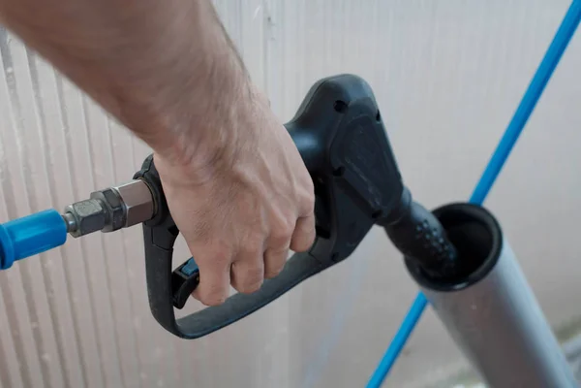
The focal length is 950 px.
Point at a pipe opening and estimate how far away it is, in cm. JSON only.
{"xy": [467, 243], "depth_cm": 67.9}
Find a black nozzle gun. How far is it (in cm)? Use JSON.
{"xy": [340, 209], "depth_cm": 57.3}
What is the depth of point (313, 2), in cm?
69.7
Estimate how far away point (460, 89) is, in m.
0.851
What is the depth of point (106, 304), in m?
0.694
